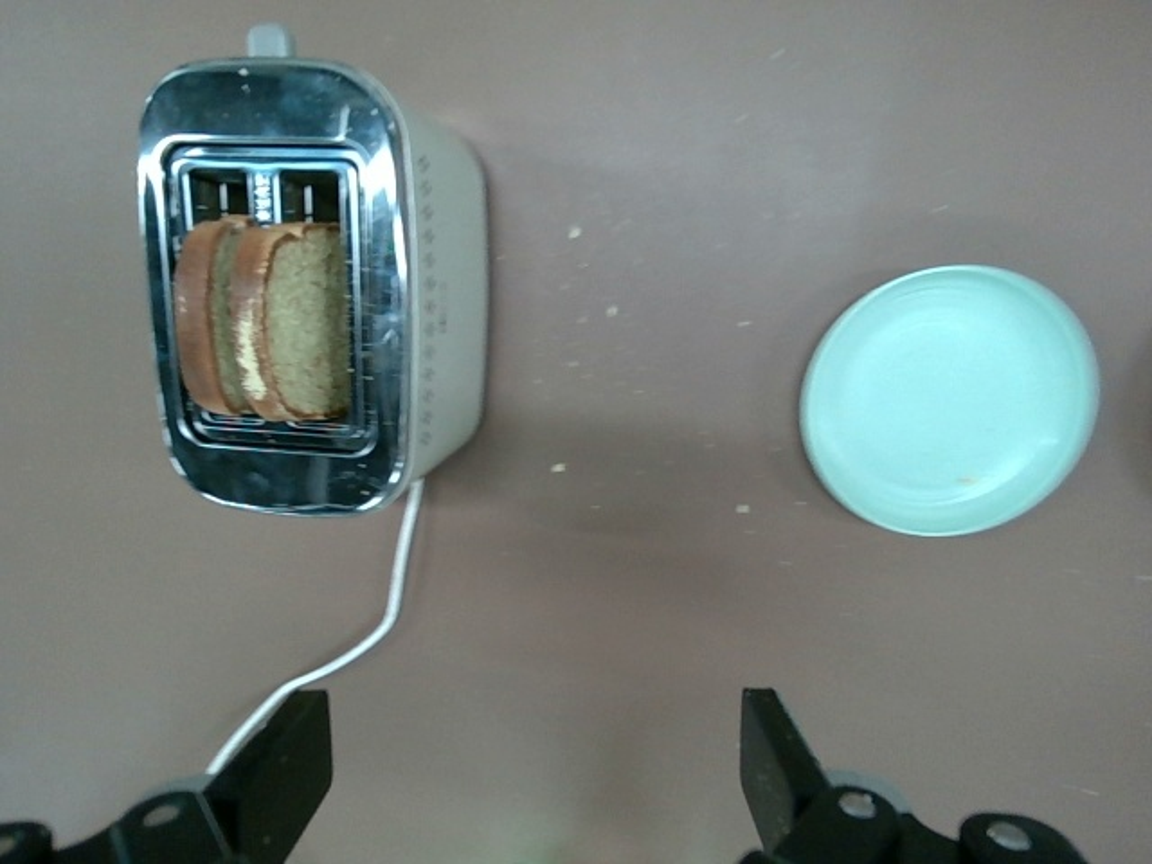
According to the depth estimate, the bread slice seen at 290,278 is 0.35 metres from the camera.
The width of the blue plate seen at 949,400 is 0.21 metres.
